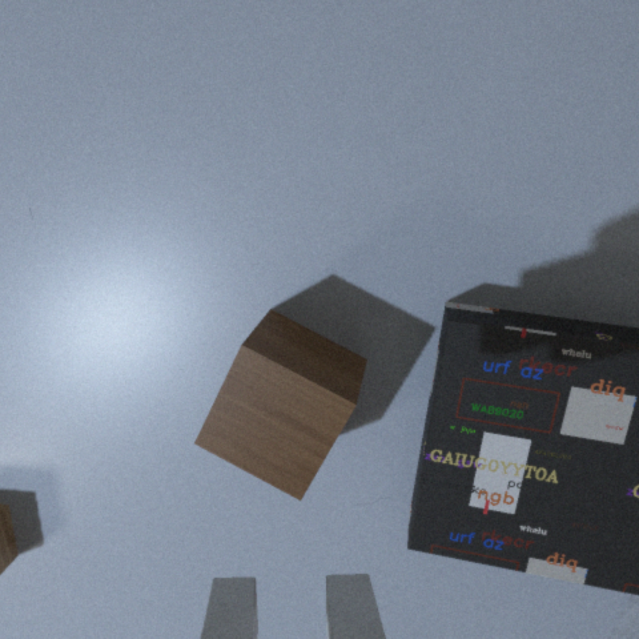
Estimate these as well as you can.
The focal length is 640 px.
How big is the sideways gap from the hand to the box at (570, 453), and which way?
a. 94mm right b. 94mm left
a

Under 58mm from my fingertips to the cube at (282, 404)?
a. No b. Yes
a

Guess how far the box at (570, 453) is from the lens.
a. 213mm b. 328mm
a

